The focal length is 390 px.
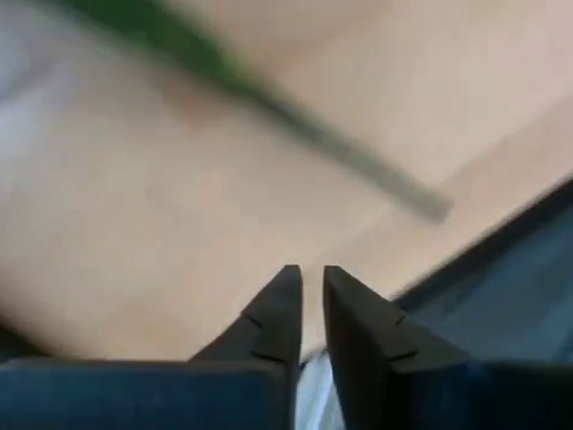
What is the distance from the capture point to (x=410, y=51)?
0.168m

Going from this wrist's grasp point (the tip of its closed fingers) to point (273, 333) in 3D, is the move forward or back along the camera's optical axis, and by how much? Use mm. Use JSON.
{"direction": "back", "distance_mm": 43}

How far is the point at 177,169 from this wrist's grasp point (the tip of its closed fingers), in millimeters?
84

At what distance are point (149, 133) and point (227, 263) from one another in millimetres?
72

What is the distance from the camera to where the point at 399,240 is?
21.7 centimetres

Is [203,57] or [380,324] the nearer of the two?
[380,324]

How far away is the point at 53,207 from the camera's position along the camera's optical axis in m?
0.151

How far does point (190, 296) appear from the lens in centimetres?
19.1

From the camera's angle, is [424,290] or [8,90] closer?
[8,90]

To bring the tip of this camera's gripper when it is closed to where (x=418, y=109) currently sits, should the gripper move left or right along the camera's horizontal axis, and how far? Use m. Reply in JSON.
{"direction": "right", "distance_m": 0.053}

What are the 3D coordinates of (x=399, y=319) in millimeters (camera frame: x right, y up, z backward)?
(21, -20, -73)

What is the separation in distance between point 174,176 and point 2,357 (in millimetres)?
110

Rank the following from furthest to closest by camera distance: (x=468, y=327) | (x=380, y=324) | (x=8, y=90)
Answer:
(x=468, y=327) > (x=8, y=90) > (x=380, y=324)

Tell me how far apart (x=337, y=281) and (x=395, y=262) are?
14.1 cm

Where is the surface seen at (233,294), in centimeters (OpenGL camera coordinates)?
(-2.7, -4.1, -19.9)

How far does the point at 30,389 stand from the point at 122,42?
0.130 m

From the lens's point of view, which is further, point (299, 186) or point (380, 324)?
point (299, 186)

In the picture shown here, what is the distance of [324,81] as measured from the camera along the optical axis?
0.162 m

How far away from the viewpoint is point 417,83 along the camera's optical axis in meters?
0.175

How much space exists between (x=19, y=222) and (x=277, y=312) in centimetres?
12.9

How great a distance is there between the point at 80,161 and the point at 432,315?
0.225 meters

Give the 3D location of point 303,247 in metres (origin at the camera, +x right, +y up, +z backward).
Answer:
(0.009, -0.017, -0.199)

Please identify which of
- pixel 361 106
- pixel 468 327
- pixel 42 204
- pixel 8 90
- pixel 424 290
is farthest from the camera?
pixel 468 327

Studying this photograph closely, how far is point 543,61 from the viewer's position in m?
0.191

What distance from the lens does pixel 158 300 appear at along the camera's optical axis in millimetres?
186

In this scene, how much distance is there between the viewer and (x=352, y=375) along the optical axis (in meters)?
0.076

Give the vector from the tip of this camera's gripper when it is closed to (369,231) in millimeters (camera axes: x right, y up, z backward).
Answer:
(36, 12, -98)
